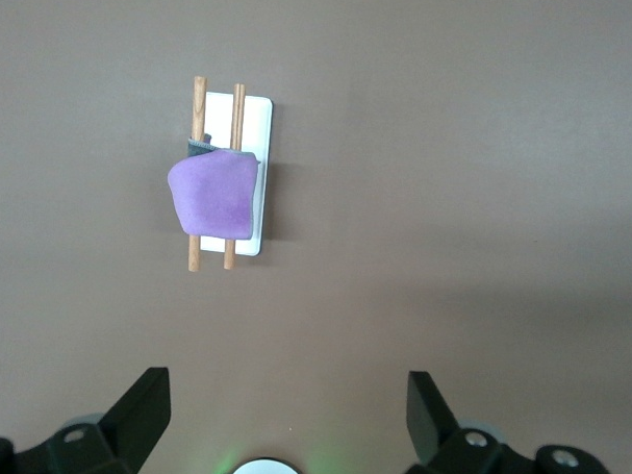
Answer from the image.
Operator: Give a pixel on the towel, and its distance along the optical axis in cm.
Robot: [213, 195], 50cm
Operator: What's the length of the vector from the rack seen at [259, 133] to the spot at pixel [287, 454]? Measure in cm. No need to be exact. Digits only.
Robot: 55
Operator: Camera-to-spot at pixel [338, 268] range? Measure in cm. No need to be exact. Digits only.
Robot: 64
